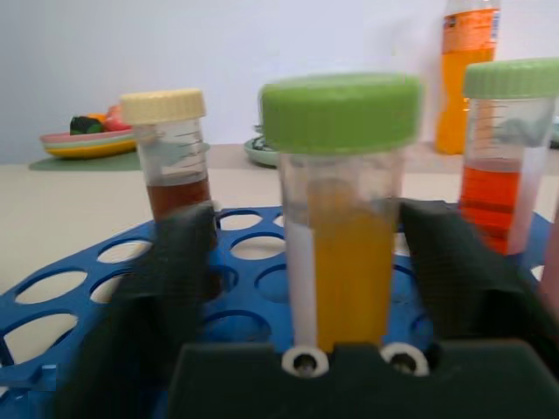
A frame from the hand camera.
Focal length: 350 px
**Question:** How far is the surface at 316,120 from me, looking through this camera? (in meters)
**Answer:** about 0.079 m

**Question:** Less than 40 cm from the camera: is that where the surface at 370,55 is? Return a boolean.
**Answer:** false

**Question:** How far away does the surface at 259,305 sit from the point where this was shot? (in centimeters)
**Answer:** about 12.8 cm

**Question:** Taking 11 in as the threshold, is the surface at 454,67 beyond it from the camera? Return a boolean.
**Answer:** true

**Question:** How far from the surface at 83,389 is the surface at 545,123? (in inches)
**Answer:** about 6.8 in

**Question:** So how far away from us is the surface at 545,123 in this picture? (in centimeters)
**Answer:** about 13.7 cm

